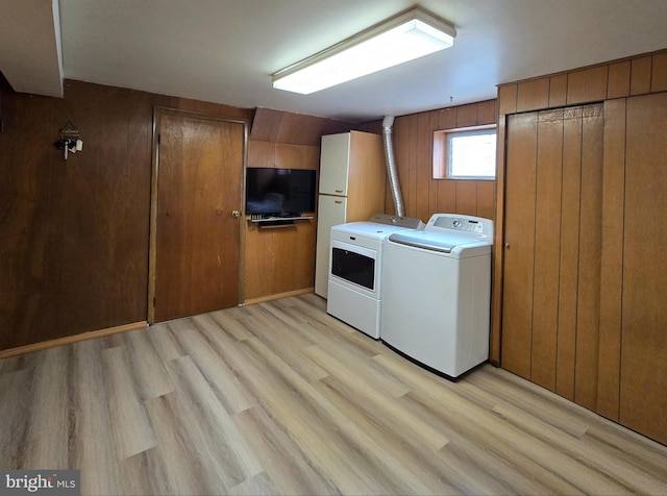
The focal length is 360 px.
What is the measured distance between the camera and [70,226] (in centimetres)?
296

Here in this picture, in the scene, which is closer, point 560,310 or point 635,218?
point 635,218

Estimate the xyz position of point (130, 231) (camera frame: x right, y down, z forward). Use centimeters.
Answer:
(-183, -15, 326)

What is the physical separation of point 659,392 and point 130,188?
4.05 meters

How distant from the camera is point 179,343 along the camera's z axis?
3098 millimetres

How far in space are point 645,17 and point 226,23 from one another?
6.24 ft

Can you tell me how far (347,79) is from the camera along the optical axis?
8.13 feet

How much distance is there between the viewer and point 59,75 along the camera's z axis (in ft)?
7.41

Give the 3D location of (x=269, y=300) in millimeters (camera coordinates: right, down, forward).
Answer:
(-759, 623, 4266)

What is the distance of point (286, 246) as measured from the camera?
4.37 metres

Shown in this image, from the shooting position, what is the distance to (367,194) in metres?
4.13

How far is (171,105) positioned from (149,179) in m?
0.71

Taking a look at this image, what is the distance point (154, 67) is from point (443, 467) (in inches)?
119

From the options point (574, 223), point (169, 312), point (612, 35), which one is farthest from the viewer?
point (169, 312)

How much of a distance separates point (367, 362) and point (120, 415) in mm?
1704

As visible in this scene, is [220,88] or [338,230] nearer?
[220,88]

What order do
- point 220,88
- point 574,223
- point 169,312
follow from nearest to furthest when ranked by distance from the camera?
point 574,223 < point 220,88 < point 169,312

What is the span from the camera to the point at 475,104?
319cm

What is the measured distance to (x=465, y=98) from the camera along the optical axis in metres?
3.07

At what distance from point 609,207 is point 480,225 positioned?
3.02 feet

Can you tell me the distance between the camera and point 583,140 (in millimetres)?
2303

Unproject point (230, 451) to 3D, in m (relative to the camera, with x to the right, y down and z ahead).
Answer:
(-0.53, 1.06, 1.87)

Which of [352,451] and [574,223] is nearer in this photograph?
[352,451]
